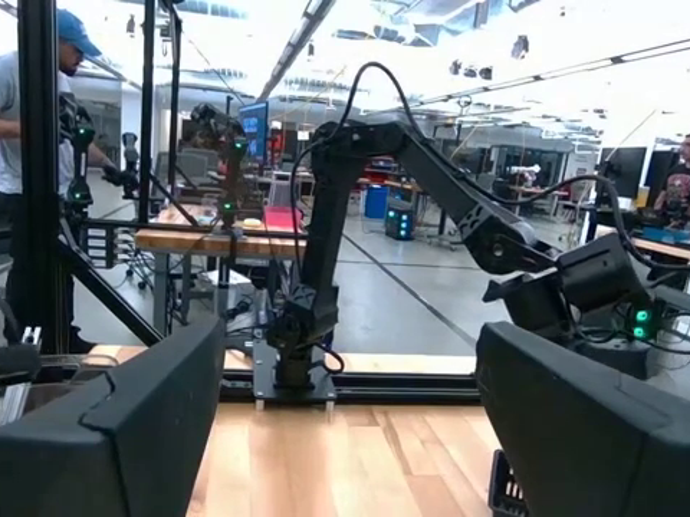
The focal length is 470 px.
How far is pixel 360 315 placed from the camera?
352.9cm

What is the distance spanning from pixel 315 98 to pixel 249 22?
1003 mm

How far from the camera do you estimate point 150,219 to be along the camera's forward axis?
2019 mm

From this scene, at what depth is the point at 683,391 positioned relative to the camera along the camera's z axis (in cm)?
282.7

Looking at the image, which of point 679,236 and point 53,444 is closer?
point 53,444

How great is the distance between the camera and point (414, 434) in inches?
26.37

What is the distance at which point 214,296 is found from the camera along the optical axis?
2.908m

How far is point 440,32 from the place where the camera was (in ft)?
16.153

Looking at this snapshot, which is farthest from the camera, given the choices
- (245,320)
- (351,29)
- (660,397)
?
(351,29)

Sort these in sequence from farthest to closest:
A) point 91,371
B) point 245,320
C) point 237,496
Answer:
point 245,320 > point 91,371 > point 237,496

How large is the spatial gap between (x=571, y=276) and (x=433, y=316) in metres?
3.278

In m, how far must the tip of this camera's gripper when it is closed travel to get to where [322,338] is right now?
0.609

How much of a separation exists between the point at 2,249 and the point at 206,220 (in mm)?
1570

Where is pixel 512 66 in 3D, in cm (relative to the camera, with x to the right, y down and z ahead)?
(171.7, -198.2, 493.1)

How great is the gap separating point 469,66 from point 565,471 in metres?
5.499

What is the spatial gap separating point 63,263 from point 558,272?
614mm

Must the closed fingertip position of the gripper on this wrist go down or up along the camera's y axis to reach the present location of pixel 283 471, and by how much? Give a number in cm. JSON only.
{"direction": "down", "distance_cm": 23.9}

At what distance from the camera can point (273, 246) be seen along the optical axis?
72.10 inches

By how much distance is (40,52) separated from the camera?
0.533 metres

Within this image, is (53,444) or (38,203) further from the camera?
(38,203)

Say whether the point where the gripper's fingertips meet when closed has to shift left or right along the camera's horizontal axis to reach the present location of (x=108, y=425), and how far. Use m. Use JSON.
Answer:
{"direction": "left", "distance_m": 0.032}

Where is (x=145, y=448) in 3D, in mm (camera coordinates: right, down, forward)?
(-29, 27, 65)

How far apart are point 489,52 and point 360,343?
358.9 centimetres

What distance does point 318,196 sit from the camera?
643mm

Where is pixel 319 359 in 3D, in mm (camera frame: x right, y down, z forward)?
(-41, 160, 739)

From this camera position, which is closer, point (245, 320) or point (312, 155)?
point (312, 155)

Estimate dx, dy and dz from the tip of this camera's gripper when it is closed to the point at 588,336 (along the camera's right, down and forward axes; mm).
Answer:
(247, 63, 390)
